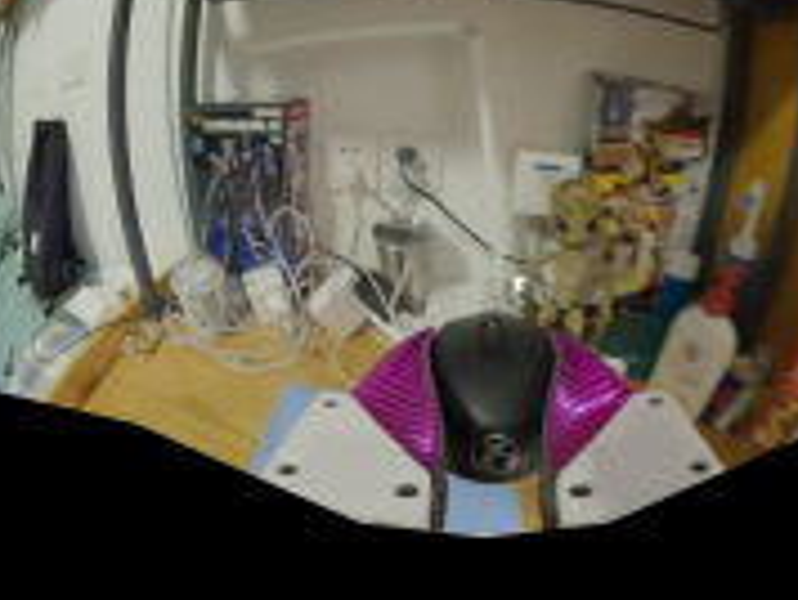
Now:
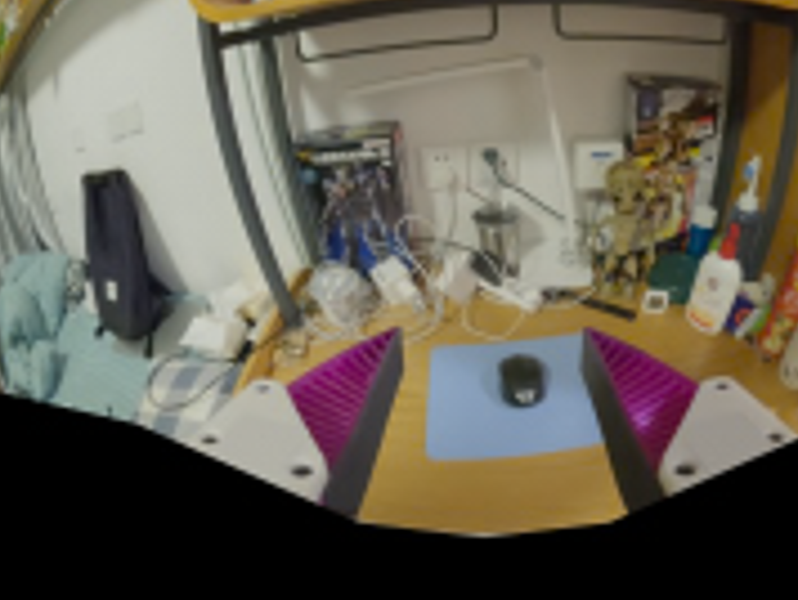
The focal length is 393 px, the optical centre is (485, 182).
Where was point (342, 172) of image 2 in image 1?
[229, 146]
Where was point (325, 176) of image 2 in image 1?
[212, 149]
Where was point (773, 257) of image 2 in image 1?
[773, 324]
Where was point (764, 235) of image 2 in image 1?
[763, 293]
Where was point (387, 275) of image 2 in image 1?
[259, 283]
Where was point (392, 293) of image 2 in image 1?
[261, 306]
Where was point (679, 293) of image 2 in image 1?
[640, 364]
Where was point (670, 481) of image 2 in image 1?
on the gripper
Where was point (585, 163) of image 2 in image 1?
[526, 177]
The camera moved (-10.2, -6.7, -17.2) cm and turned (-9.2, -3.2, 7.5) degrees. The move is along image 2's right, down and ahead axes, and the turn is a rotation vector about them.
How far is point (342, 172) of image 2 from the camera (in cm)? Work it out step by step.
Match in image 1: (229, 146)
Lens distortion: too large to triangulate
Estimated depth ≈ 66.6 cm
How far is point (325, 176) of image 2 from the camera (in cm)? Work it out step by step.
Match in image 1: (212, 149)
Lens distortion: too large to triangulate
Estimated depth ≈ 66.9 cm
